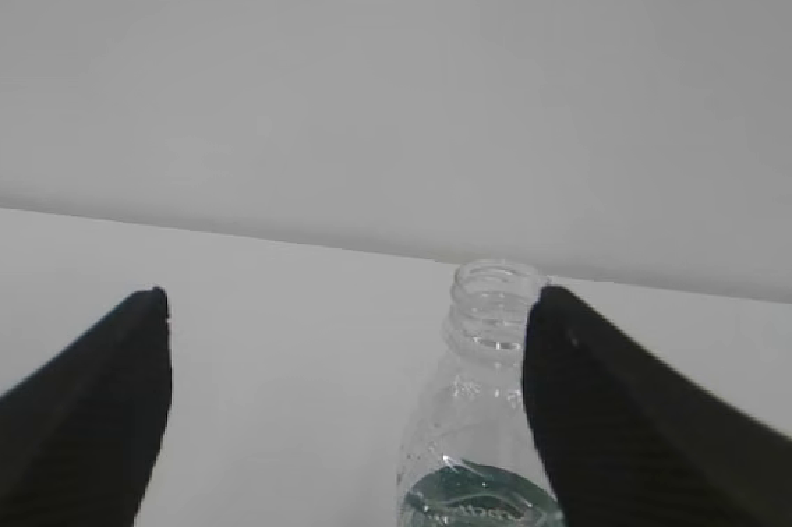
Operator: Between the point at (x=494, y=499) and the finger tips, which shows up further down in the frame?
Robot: The point at (x=494, y=499).
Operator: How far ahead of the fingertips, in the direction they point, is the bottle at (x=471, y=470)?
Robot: 2.0 in.
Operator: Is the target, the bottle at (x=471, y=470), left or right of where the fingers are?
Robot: Right.
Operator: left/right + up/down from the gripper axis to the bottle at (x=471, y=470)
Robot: 1.6 in to the right; 3.8 in down.
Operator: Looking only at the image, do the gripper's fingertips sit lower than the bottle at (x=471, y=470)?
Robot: No.
